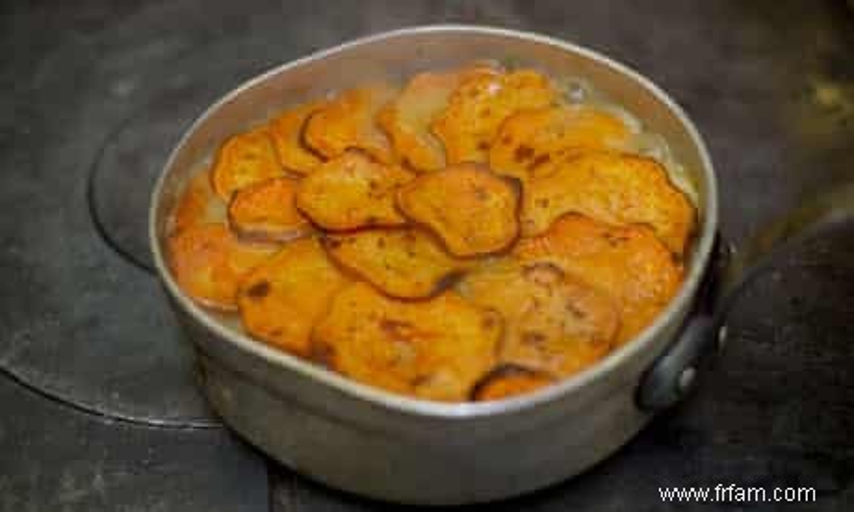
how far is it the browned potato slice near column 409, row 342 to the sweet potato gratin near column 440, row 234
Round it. 0.06 metres
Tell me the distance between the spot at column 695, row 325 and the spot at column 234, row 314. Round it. 0.18 metres
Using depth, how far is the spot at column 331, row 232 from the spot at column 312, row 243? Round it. 0.01 metres
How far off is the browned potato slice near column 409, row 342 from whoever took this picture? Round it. 0.56 metres
